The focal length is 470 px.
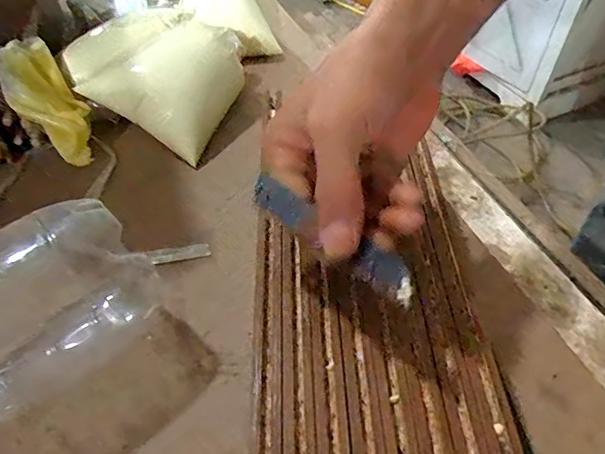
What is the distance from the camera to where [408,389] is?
0.24m

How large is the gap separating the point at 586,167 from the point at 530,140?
0.33 m

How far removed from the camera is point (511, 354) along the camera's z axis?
0.30 m

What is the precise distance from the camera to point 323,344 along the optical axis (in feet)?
0.83

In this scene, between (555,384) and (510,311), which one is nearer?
(555,384)

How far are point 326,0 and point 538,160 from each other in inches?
55.52

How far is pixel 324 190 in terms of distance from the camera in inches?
8.72

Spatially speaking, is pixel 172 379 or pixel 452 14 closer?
pixel 452 14

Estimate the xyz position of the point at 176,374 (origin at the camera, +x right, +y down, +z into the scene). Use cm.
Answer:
(-7.7, 9.0, 28.8)

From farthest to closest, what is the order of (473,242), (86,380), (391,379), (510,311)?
(473,242), (510,311), (86,380), (391,379)

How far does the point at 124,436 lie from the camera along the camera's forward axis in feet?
0.87

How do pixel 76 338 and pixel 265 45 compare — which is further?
pixel 265 45

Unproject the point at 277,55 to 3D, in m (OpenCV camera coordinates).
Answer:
(-0.029, -0.194, 0.541)

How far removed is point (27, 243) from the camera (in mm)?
254

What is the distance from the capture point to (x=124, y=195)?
1.285 ft

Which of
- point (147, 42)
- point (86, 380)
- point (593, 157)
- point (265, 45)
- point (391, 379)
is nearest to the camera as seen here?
point (391, 379)

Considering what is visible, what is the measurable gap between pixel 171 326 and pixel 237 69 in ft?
0.92

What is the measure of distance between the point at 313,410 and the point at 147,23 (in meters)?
0.40

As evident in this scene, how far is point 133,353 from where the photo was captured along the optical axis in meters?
0.29

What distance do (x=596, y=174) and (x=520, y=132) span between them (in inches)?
14.78

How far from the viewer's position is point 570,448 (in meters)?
0.27

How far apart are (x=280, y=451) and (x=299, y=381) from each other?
0.04m

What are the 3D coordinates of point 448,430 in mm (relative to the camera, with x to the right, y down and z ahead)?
(69, 96, 224)
